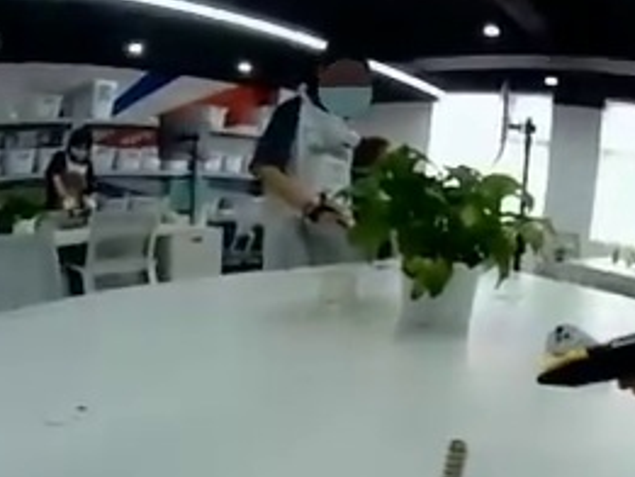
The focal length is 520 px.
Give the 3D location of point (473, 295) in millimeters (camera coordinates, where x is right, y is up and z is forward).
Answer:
(287, -99, 921)

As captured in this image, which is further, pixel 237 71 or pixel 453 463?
pixel 237 71

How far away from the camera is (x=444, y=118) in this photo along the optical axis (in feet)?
19.239

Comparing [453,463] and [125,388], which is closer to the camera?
[453,463]

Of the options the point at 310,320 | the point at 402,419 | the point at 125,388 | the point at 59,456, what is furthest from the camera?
the point at 310,320

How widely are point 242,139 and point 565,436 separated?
17.671 feet

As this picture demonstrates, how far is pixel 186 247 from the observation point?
10.761 feet

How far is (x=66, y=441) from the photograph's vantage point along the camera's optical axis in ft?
1.365

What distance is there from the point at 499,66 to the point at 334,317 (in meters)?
5.143

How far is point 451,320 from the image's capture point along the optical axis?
0.901 meters

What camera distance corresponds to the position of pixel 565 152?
5.019 m

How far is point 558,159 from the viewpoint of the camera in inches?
199.42

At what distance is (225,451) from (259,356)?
27.9 centimetres

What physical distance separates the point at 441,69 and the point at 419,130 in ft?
2.635

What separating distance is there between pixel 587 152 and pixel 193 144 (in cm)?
383.1

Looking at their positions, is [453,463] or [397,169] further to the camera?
[397,169]

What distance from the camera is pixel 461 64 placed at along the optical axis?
5.440m

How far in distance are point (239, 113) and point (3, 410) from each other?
18.531 feet

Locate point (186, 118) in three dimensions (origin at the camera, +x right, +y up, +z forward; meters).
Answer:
(-1.078, 1.044, 4.142)

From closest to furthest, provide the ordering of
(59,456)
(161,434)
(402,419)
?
(59,456)
(161,434)
(402,419)

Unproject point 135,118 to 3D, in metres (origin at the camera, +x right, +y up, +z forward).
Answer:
(-1.948, 1.398, 5.287)

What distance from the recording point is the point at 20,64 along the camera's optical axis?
4.481 meters

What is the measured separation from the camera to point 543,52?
471.0 cm
